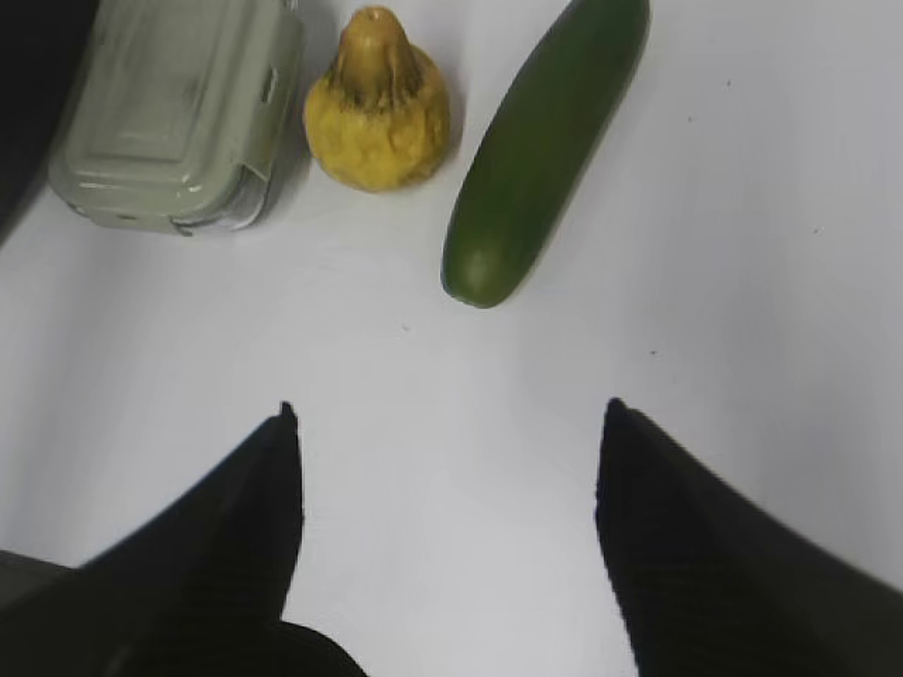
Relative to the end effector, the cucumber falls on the right.
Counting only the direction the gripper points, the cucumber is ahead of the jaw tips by 22 centimetres.
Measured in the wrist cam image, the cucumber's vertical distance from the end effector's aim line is 3 centimetres up.
